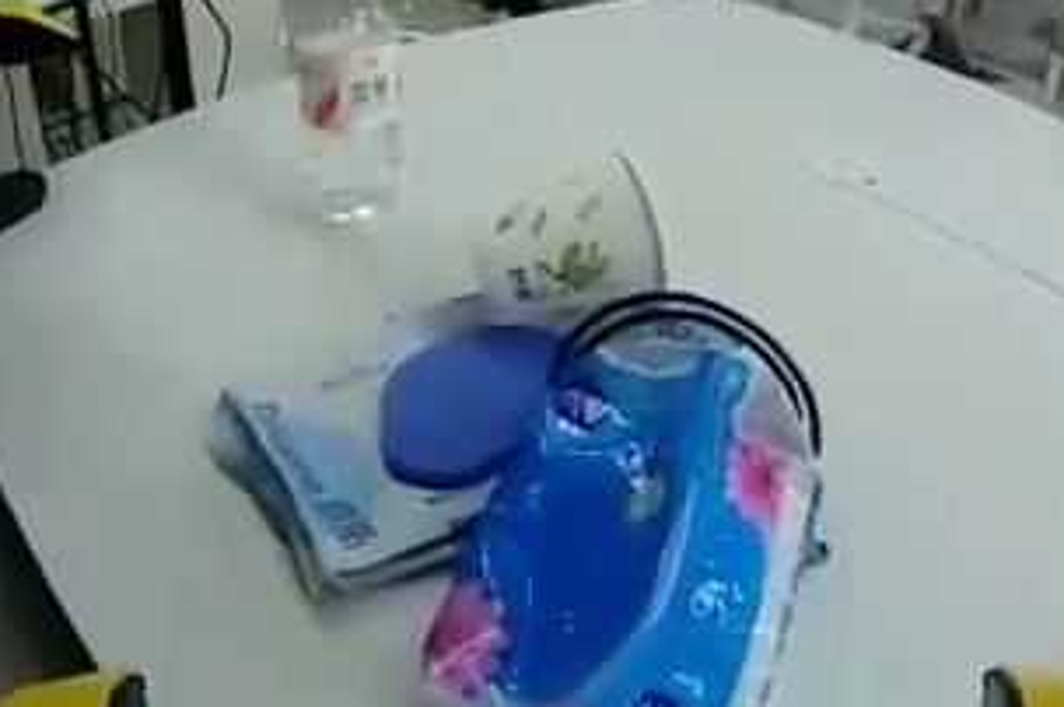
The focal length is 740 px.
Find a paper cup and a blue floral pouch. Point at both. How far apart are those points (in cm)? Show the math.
Paper cup: at (572, 243), depth ≈ 31.7 cm
Blue floral pouch: at (621, 607), depth ≈ 19.9 cm
Offset in the image plane ≈ 12.1 cm
Depth offset = 31.7 − 19.9 = 11.8 cm
Total distance = √(offset in the image plane² + depth offset²) = √(12.1² + 11.8²) = 16.9 cm
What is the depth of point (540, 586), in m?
0.215
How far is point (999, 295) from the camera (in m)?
0.444
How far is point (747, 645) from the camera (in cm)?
20.2
